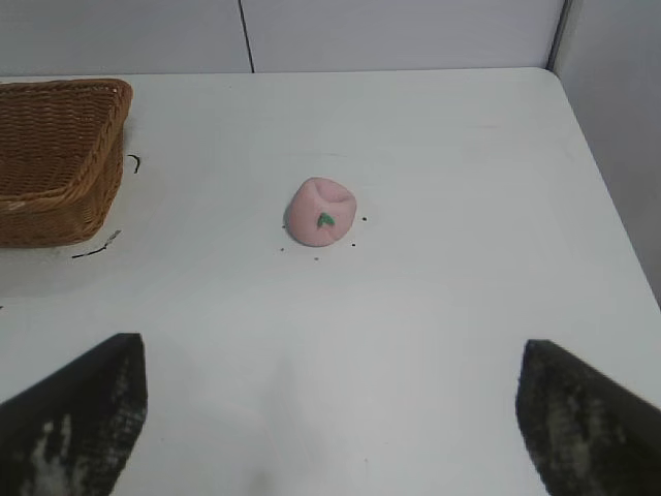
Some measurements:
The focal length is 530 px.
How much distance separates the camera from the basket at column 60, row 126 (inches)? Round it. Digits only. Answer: 23
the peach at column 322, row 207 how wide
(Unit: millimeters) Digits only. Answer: 58
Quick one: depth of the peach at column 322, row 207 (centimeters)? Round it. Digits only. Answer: 46
